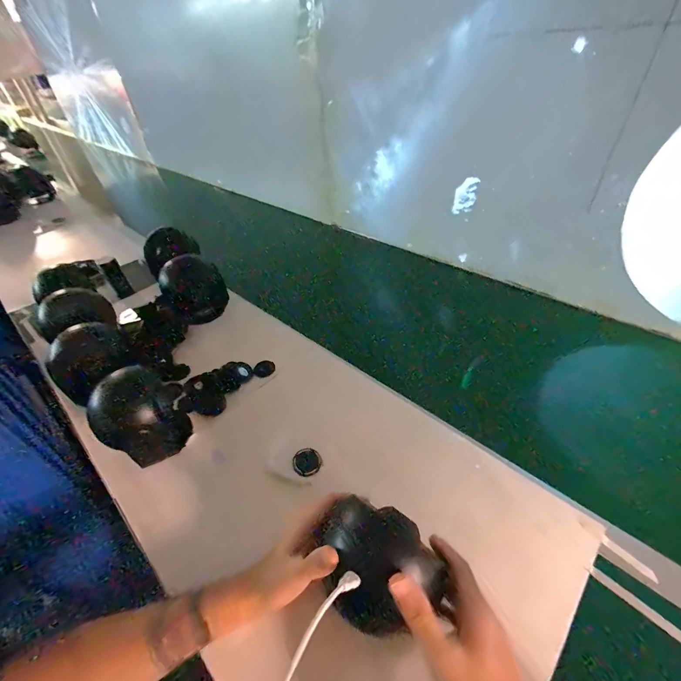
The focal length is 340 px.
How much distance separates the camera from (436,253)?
85.2 cm

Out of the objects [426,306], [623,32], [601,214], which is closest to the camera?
[623,32]

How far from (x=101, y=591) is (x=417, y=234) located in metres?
0.932

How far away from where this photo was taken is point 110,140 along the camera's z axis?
2071 millimetres

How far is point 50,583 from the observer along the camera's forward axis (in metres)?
0.509

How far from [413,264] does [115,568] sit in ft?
2.808

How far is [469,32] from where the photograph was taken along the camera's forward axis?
605mm

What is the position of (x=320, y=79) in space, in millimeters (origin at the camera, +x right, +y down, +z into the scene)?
(-45, -575, 753)

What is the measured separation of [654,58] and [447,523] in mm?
681

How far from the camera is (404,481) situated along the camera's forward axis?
49.7 cm

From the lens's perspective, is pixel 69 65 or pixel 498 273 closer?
pixel 498 273

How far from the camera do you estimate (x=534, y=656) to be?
12.89 inches

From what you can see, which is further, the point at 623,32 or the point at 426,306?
the point at 426,306

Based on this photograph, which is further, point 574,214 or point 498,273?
point 498,273

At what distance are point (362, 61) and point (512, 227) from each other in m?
0.478

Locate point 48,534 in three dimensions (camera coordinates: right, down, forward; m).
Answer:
(-0.455, 0.302, 0.530)

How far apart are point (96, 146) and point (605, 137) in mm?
2742

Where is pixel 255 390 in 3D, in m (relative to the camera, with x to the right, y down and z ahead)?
(-0.144, 0.084, 0.576)

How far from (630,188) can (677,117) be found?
0.100 metres

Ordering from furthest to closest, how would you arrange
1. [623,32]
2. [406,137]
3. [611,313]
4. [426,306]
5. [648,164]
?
1. [426,306]
2. [406,137]
3. [611,313]
4. [648,164]
5. [623,32]

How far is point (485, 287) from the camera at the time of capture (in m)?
0.810

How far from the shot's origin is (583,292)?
26.64 inches

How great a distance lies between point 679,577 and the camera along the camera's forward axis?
0.353m
